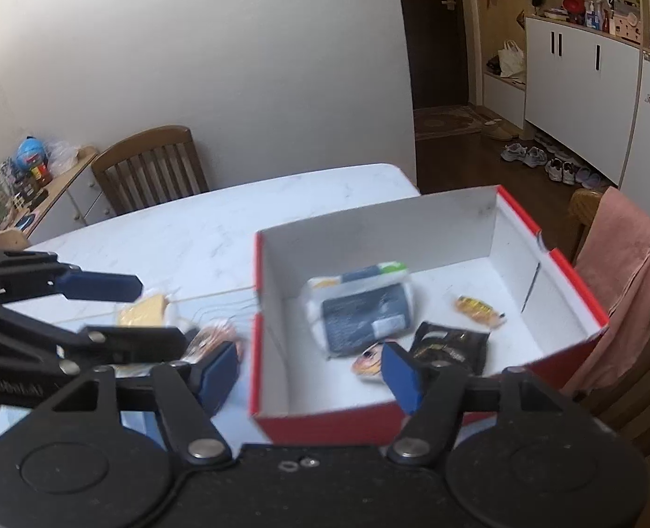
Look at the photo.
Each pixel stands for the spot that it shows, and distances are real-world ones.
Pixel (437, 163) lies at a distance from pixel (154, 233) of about 195 cm.
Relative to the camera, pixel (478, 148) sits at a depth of 222 cm.
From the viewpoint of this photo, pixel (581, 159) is 174 cm away.
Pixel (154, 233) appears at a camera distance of 60 cm.
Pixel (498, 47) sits 222 cm from the camera.
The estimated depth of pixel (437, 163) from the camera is 213 cm.
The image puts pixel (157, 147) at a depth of 113 cm.
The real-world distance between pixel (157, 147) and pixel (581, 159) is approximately 238 cm.
